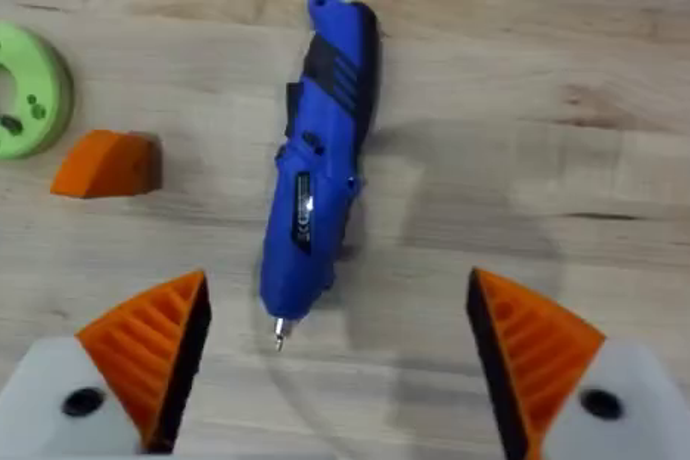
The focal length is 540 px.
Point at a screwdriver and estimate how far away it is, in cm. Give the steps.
Pixel: (319, 177)
Edge pixels: (276, 168), (360, 182)
Size in the image = √((360 − 276)² + (182 − 168)²) = 85 px
True size ≈ 5.4 cm
Depth = focal length × true size ÷ size in the image = 540 × 5.4 ÷ 85 = 34.3 cm
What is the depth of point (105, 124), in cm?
37.2
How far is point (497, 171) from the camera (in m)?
0.365
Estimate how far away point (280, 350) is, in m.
0.389
